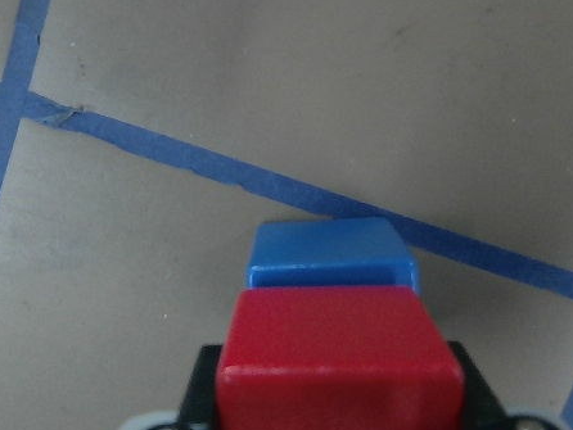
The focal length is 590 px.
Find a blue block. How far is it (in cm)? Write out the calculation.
Location: (328, 254)
Endpoints: (253, 251), (413, 255)
Size in the image = sqrt((413 - 253)^2 + (255 - 251)^2) = 160 px
Real size: about 4.9 cm
Depth = focal length * real size / size in the image = 590 * 4.9 / 160 = 18.1 cm
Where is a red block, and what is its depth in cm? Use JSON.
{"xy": [342, 367], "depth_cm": 11.9}
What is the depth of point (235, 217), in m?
0.218
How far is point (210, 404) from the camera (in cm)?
12.0
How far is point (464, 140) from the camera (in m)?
0.213
